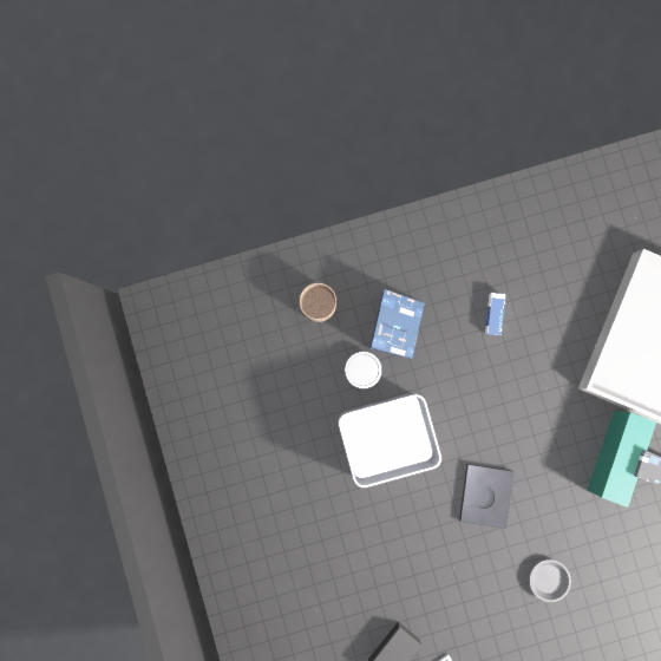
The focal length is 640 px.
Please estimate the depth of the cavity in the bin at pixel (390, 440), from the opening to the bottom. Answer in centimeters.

7.5

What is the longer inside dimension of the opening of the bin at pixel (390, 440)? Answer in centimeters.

13.1

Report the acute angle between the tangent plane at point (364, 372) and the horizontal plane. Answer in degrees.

0

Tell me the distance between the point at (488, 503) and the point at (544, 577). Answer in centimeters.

14.7

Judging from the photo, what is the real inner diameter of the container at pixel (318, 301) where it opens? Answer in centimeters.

5.5

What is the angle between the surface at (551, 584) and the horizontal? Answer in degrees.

1

